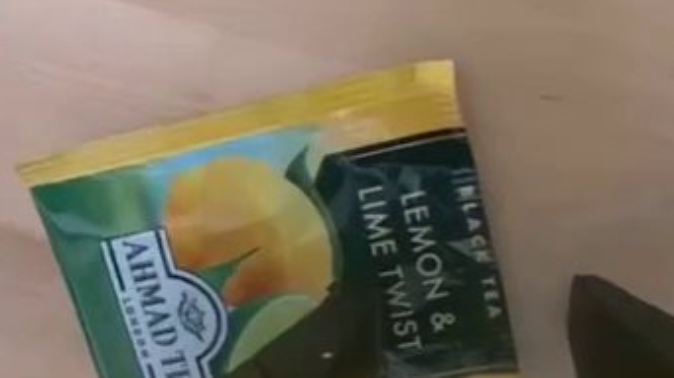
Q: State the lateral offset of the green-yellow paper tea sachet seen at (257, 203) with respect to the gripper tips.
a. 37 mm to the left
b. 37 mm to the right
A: a
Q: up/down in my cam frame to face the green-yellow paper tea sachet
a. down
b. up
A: b
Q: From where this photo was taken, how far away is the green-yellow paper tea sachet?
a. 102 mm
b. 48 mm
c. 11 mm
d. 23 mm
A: a
